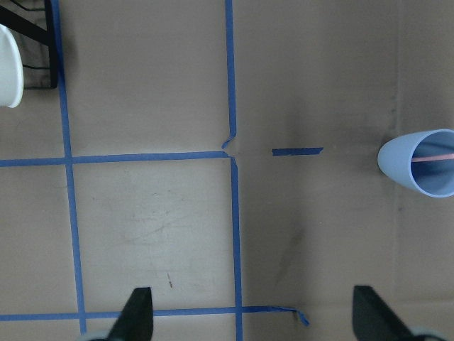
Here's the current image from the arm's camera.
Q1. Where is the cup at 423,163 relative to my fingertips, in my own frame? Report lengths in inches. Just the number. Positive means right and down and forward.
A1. 10.3, -1.4, 12.0

